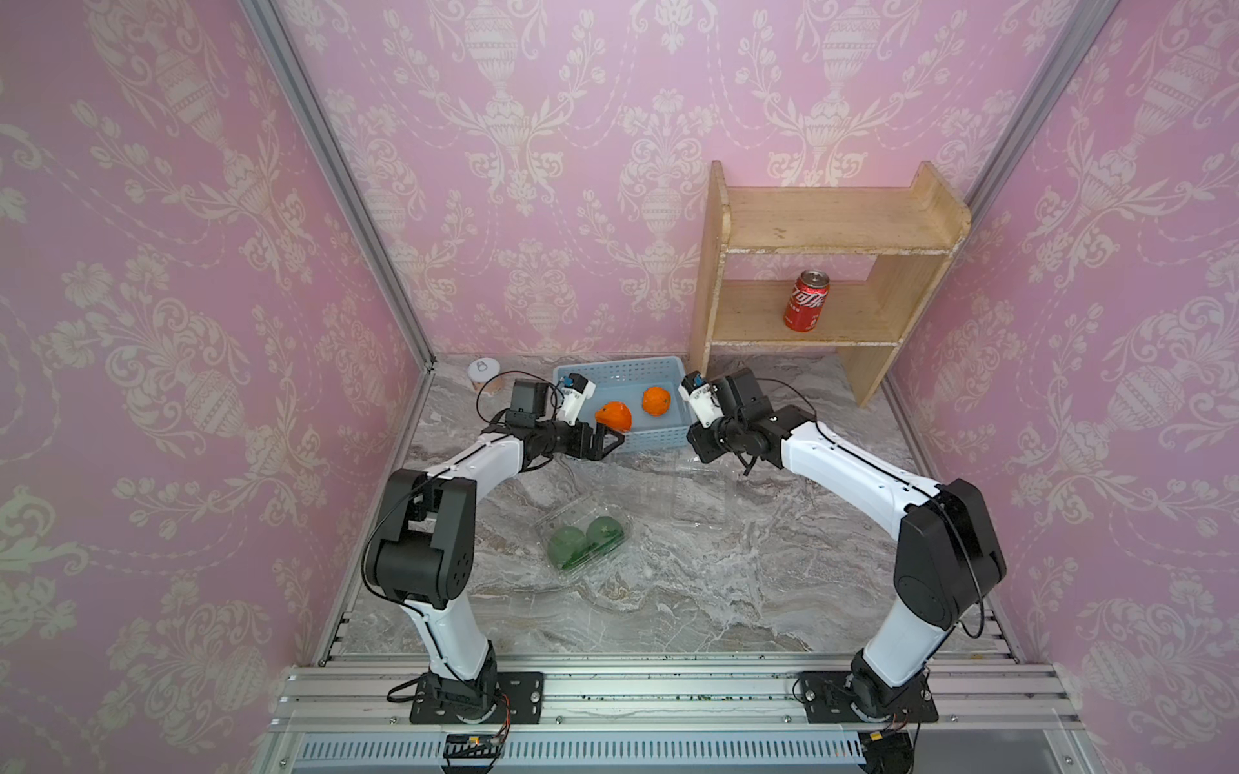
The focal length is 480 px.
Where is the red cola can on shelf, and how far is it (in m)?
(803, 314), 0.950 m
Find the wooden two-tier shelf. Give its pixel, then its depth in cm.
(870, 321), 99.8 cm
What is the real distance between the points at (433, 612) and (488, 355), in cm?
81.8
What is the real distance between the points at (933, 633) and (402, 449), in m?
1.05
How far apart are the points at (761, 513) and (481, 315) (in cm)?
79.0
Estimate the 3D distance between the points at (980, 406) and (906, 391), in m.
0.24
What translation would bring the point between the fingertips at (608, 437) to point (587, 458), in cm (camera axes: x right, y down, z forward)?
-3.3, 3.0, -9.0
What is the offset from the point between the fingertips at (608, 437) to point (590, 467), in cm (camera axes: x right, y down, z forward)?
-4.4, 7.0, 8.7
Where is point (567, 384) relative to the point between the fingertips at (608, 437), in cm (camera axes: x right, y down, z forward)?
-7.1, -10.1, -7.1
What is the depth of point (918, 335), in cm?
114.3
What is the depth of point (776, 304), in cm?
103.2
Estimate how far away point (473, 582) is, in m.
0.87
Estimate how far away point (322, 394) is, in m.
0.85
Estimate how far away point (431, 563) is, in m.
0.49
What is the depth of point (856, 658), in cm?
67.1
